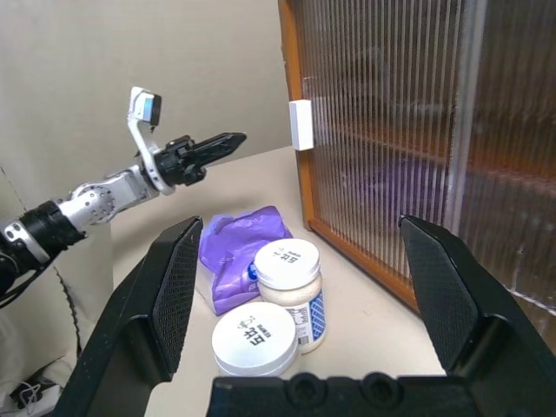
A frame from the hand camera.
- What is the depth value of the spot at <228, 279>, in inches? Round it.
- 13 inches
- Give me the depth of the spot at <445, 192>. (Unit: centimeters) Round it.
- 24 centimeters
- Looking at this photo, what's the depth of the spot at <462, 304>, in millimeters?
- 73 millimeters
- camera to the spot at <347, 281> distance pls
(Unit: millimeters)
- 365 millimeters
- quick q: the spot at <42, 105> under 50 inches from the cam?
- yes
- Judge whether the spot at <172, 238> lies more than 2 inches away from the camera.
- yes
